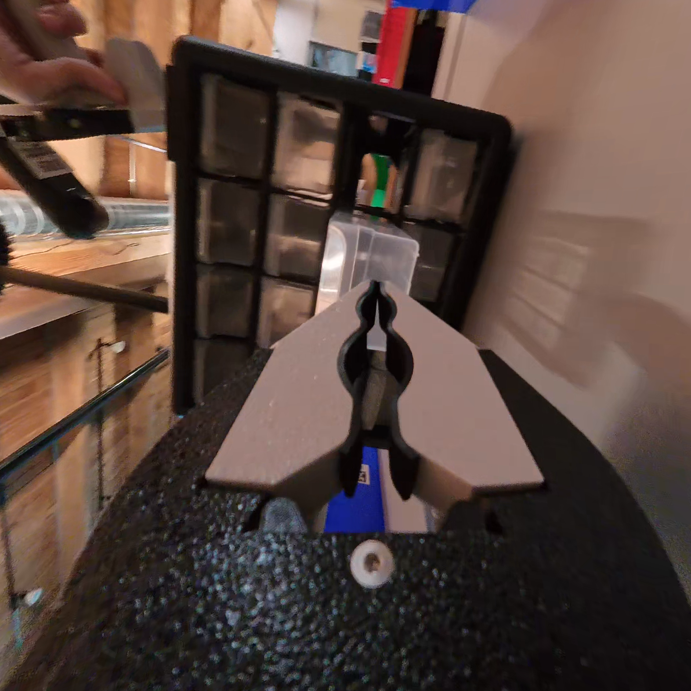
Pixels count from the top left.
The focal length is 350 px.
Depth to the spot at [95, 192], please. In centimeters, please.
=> about 335.8 cm
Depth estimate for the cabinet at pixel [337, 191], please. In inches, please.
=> about 9.3 in
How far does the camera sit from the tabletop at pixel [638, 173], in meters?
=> about 0.108 m
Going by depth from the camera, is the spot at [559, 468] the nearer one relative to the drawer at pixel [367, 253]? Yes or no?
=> yes
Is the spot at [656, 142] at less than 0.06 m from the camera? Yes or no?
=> no
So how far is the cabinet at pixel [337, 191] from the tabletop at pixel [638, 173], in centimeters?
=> about 17.1 cm
